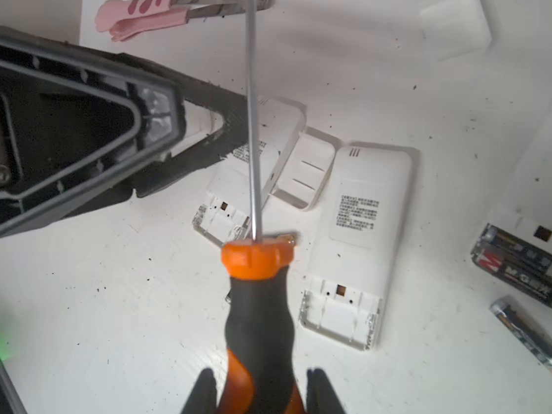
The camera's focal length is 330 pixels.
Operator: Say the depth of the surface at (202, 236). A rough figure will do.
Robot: ~30 centimetres
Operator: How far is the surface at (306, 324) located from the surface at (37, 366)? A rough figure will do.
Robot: ~31 centimetres
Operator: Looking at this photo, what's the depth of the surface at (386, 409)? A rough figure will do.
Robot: ~21 centimetres
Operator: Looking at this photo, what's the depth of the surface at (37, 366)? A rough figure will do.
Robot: ~35 centimetres
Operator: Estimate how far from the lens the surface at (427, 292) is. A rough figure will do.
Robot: ~22 centimetres
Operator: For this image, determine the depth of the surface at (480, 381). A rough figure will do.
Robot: ~20 centimetres
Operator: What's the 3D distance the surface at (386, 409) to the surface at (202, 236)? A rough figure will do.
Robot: ~19 centimetres
